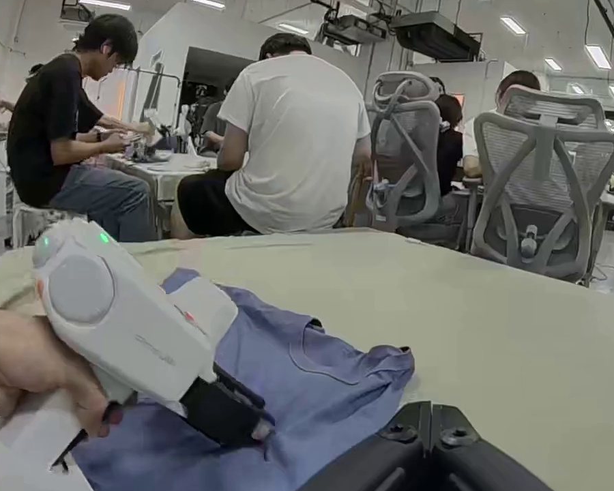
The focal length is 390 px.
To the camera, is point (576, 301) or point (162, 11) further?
point (162, 11)

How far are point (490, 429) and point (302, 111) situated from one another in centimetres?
112.4

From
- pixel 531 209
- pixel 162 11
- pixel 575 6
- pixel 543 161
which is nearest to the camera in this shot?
pixel 543 161

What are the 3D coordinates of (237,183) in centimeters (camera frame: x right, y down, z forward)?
(-24.2, -20.7, 132.8)

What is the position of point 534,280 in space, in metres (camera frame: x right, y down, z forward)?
(0.569, 0.095, 0.860)

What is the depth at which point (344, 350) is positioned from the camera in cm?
46.1

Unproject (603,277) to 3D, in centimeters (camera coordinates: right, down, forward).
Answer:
(257.7, 30.9, 271.0)

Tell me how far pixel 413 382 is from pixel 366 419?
10.0 cm

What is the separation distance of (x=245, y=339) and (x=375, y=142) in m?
1.424

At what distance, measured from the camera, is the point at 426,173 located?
1.661 metres

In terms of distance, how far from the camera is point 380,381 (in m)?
0.386

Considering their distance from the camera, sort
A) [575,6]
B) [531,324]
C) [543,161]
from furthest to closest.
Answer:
[575,6]
[543,161]
[531,324]

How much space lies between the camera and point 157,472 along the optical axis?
26.8 cm

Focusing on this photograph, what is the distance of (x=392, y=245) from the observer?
3.772 ft

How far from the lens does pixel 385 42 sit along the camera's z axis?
7141 millimetres

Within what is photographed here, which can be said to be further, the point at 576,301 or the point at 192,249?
the point at 192,249

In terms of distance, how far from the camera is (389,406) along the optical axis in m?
0.365

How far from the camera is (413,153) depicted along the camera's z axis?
165.6cm

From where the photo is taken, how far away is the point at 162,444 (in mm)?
300

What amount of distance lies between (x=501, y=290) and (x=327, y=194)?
0.738m

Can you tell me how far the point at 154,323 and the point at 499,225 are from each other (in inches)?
51.62

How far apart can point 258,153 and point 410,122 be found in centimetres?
72.4

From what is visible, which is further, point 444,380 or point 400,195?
point 400,195
